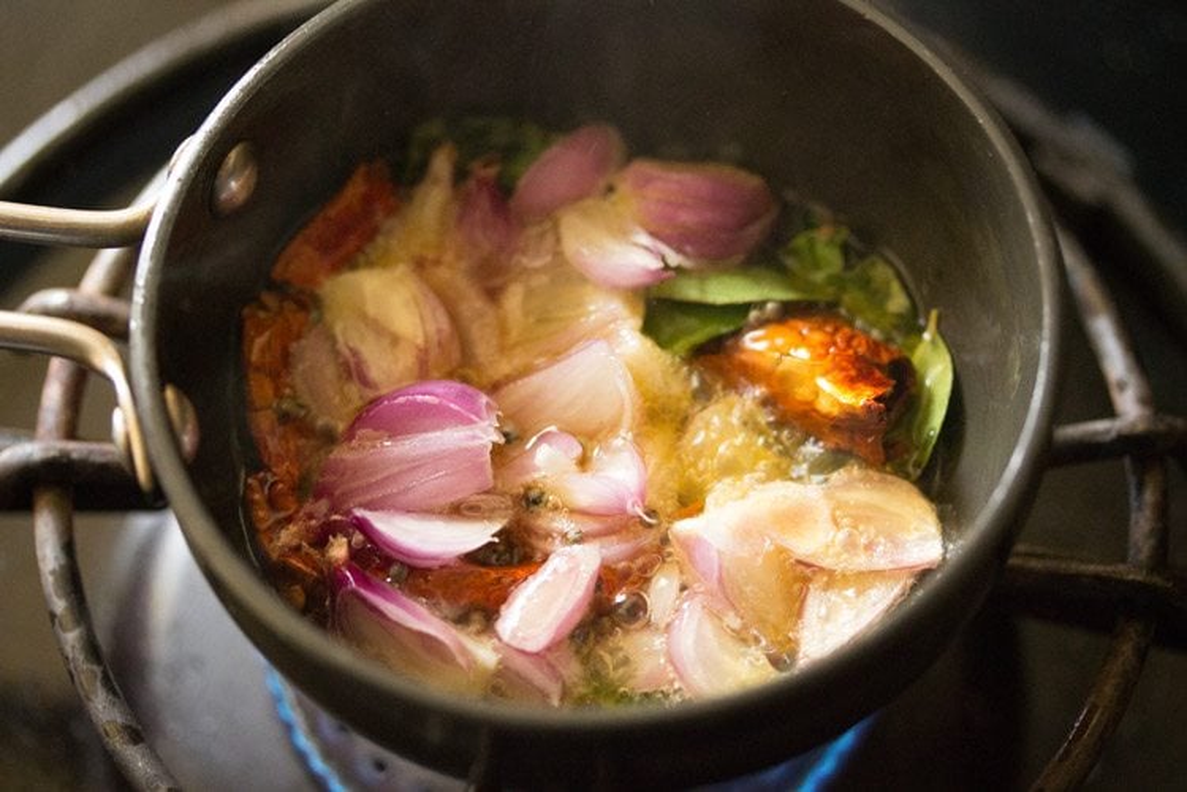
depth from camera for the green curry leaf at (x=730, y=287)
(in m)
~0.284m
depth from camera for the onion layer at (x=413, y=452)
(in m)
~0.258m
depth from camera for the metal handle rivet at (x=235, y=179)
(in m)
~0.258m
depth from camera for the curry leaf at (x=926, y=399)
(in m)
~0.274m
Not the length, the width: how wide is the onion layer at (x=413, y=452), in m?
~0.016m
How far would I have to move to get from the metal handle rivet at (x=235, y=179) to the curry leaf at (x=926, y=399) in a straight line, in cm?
~9.9cm
